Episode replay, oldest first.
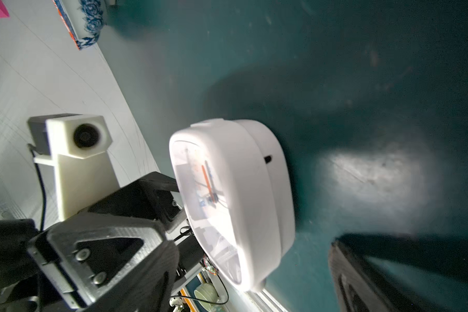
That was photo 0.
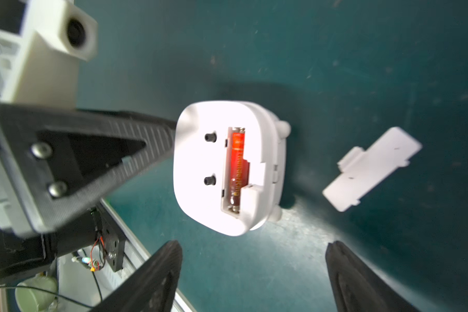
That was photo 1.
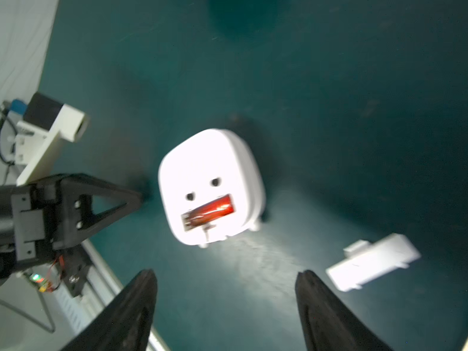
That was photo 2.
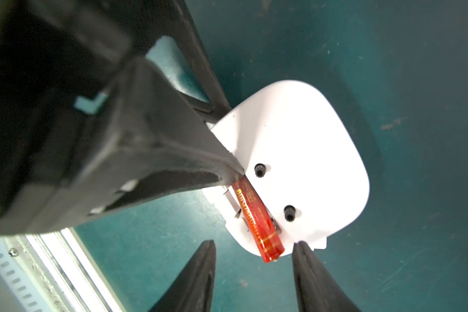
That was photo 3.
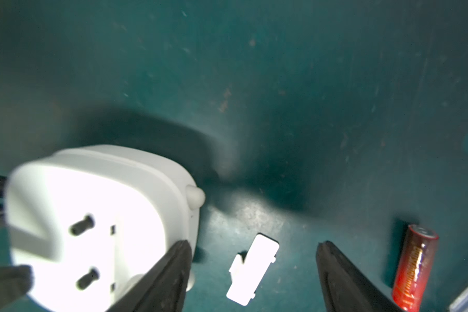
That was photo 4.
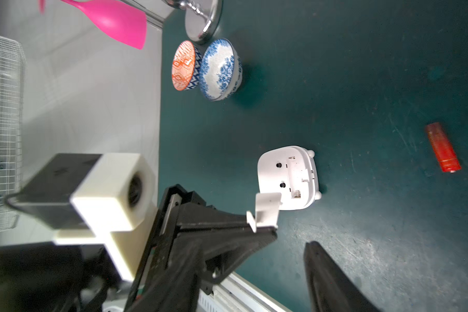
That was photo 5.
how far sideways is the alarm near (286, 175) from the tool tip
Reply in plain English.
Best guess: 5.4 centimetres right.
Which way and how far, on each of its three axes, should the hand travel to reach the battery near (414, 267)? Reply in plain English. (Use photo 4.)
9.7 centimetres right, 1.8 centimetres down and 0.6 centimetres forward, gripper frame.
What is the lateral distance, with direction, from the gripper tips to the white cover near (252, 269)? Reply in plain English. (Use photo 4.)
Roughly 0.1 centimetres left for the white cover near (252, 269).
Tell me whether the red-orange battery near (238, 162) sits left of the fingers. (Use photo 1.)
Yes
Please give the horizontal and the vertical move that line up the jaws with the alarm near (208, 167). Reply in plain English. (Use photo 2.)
Needs 1.5 centimetres left and 1.0 centimetres up to point at the alarm near (208, 167).
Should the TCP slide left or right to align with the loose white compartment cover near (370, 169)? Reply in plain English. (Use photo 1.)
Hmm, right.
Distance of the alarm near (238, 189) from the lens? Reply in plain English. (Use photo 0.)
It's roughly 8.3 centimetres from the lens.
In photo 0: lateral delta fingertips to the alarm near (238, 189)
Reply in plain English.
Best guess: 1.0 centimetres left.
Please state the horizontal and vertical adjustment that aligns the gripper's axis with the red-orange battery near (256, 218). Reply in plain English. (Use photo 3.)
Move 0.1 centimetres right and 0.5 centimetres up to align with the red-orange battery near (256, 218).
